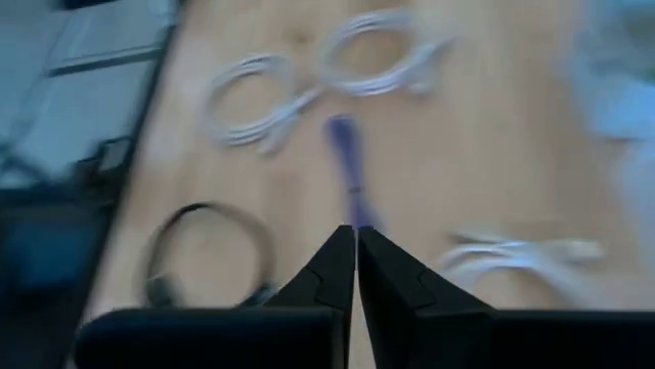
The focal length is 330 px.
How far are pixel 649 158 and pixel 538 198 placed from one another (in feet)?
0.296

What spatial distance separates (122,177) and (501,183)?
44.0cm

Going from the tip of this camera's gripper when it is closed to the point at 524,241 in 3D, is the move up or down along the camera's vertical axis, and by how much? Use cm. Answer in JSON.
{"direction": "down", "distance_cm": 3.4}

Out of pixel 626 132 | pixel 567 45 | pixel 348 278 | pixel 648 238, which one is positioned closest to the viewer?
pixel 348 278

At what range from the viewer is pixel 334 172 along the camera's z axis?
1.199 feet

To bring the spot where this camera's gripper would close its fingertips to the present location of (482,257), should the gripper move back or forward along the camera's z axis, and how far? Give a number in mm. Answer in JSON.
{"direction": "forward", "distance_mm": 178}

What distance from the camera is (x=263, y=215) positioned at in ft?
1.179

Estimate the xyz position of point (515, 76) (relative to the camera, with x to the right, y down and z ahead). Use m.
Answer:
(0.215, -0.120, 0.374)

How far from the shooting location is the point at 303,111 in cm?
41.3

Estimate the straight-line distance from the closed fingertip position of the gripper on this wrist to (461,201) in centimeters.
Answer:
24.5

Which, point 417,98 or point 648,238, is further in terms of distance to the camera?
point 417,98

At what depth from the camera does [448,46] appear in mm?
413

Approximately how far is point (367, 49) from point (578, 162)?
27.3 cm

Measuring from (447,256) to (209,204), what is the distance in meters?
0.251

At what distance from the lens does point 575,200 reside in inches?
11.87

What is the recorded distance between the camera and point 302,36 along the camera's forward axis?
0.476 meters

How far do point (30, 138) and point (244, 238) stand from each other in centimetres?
205.4

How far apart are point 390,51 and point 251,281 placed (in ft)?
1.066

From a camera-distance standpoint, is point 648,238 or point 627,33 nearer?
point 648,238

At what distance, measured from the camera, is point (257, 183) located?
379 millimetres

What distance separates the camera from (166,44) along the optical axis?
53.7 centimetres

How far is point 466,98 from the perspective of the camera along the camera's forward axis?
37.4 centimetres

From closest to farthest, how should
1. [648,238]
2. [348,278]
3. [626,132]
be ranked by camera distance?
[348,278], [648,238], [626,132]

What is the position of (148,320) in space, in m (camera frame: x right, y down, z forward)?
(-0.018, 0.014, 0.034)

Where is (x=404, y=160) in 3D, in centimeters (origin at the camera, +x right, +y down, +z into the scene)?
(8.4, -2.4, 35.5)

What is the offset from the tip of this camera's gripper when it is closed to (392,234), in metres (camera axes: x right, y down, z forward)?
(0.054, 0.031, 0.213)
